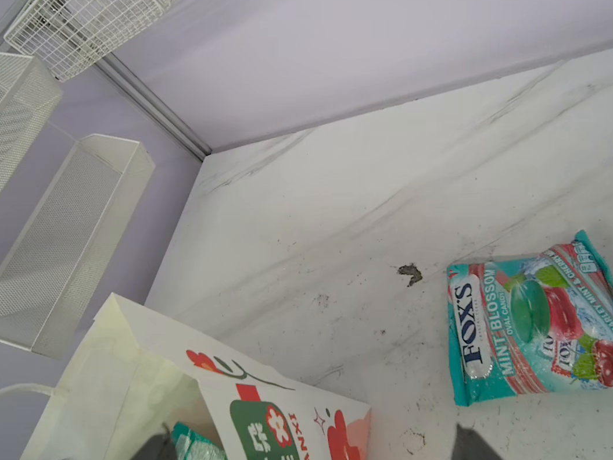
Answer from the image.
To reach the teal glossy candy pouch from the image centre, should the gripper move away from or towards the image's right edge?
towards
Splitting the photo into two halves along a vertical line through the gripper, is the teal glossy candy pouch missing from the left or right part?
left
